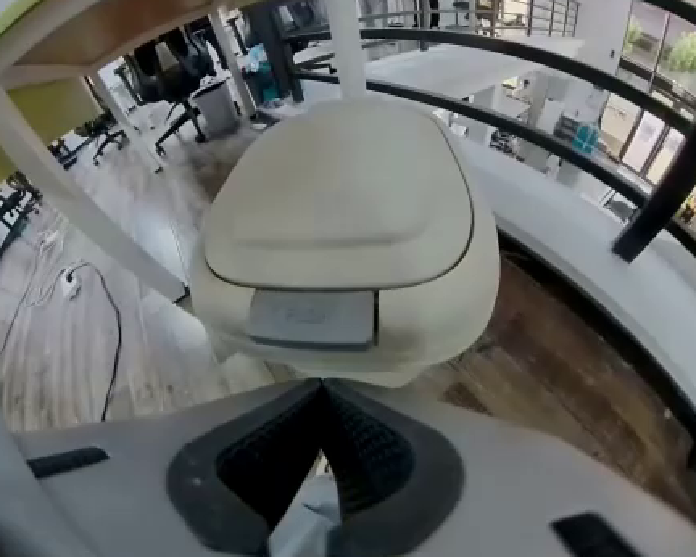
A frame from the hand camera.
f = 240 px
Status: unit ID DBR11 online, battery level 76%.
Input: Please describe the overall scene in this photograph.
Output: A rounded cream-coloured object with a grey rectangular piece on its front stands on a wood-look floor, just beyond a pair of dark gripper pads. Office chairs, a desk and loose cables are visible to the left. To the right, a black railing overlooks a lower level with large windows.
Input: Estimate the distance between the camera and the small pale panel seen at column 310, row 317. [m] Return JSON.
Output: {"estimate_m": 0.116}
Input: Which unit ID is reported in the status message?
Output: The reported unit ID is DBR11.
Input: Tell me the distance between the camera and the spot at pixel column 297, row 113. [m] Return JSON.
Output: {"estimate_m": 1.001}
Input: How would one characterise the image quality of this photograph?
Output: Somewhat soft, with wide-angle distortion.
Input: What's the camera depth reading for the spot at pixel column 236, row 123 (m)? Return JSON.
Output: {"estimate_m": 1.317}
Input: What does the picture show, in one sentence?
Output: The picture shows a gripper facing a smooth, cream-coloured object on the floor of an office area beside a black railing.
